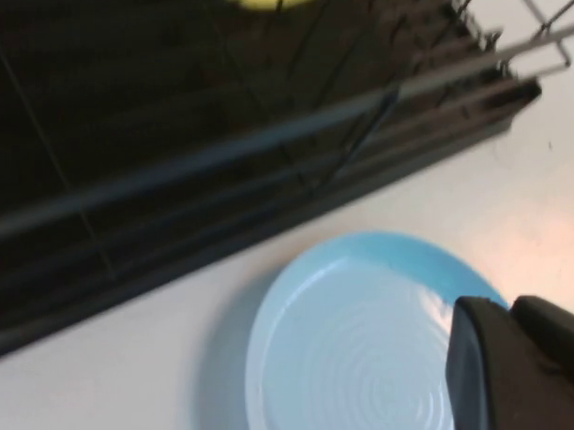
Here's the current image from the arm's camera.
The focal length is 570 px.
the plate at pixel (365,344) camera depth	13.1 in
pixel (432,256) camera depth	14.3 in
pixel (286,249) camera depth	13.9 in
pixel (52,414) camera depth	10.9 in
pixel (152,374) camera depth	11.7 in
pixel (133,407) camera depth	11.3 in
